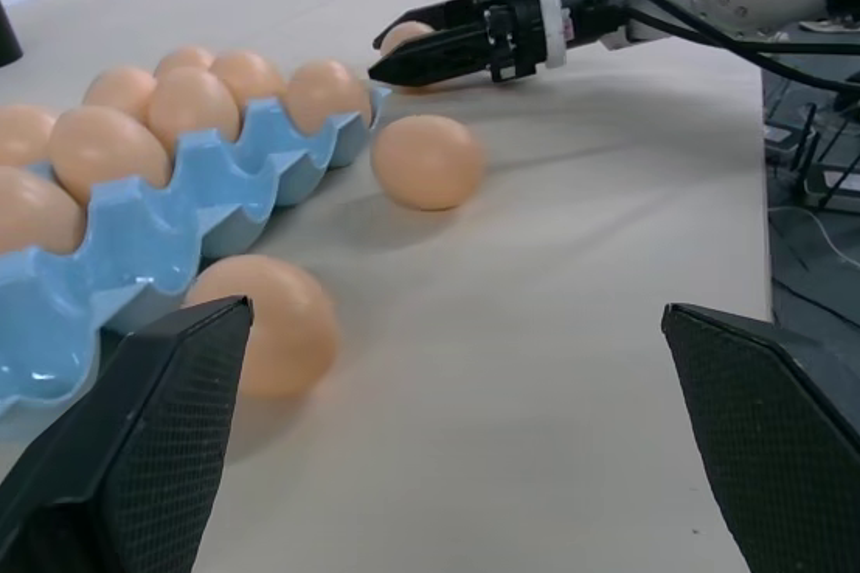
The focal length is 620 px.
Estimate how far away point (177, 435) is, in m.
0.072
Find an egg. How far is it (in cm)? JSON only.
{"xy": [294, 342], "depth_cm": 17.6}
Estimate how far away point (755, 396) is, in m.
0.077
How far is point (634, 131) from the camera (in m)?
0.328
